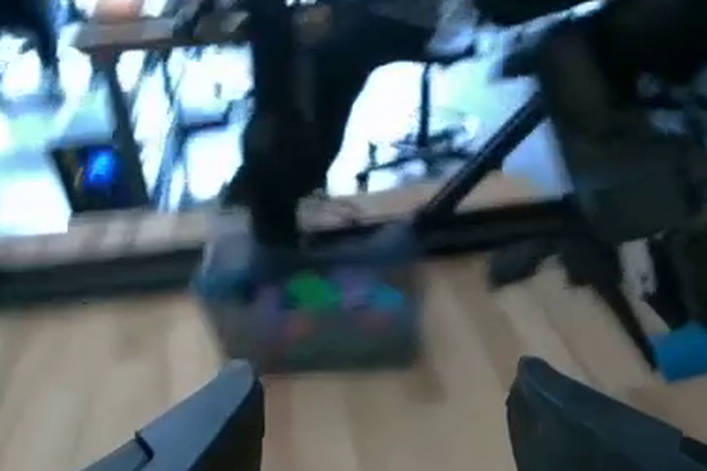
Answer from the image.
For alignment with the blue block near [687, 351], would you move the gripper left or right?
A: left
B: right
B
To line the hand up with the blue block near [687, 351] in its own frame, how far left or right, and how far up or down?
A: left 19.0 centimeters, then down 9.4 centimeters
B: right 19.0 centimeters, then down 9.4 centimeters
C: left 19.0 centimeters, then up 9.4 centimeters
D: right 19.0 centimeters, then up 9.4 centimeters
B
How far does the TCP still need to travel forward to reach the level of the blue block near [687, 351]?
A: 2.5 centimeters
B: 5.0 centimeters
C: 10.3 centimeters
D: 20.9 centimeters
D
